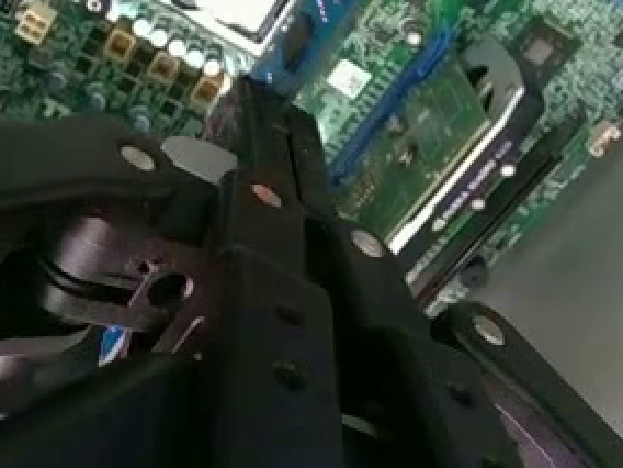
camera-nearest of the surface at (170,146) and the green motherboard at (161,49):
surface at (170,146)
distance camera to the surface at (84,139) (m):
0.11
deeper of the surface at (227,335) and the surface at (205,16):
surface at (205,16)
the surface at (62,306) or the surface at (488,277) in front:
surface at (62,306)
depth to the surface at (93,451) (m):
0.07
